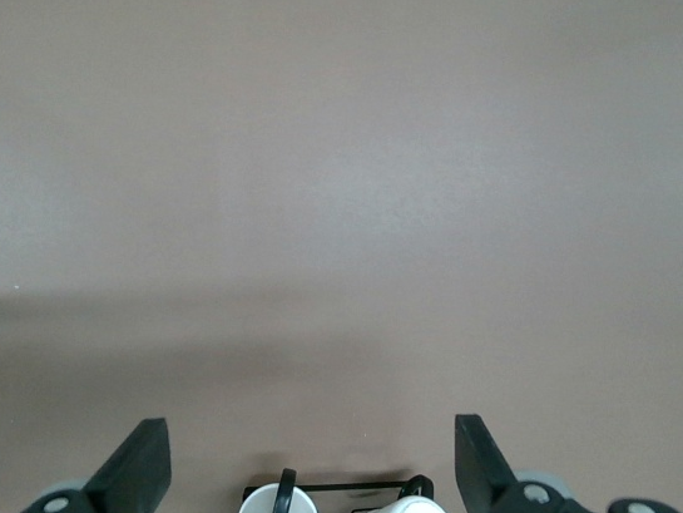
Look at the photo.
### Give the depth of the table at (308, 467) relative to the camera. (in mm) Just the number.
639

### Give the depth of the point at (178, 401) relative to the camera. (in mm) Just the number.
630

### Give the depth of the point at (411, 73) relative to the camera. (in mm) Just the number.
612

